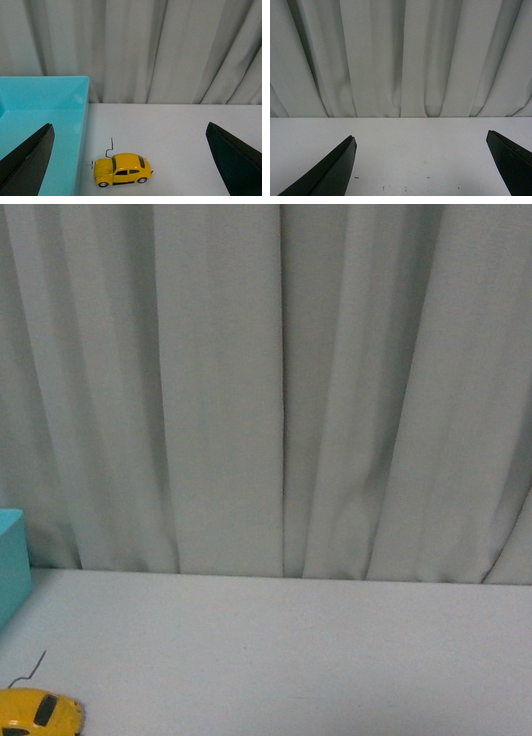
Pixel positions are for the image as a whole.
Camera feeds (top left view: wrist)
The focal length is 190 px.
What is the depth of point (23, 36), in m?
0.42
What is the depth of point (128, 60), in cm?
46.7
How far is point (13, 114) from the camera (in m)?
0.49
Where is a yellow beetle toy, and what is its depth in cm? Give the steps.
Pixel: (122, 169)
Opposite edges: (93, 171), (150, 166)
Apparent size = sqrt((150 - 93)^2 + (171 - 166)^2) = 57 px
Physical size ≈ 10.6 cm
Distance from the camera = focal length * physical size / apparent size = 190 * 10.6 / 57 = 35.3 cm
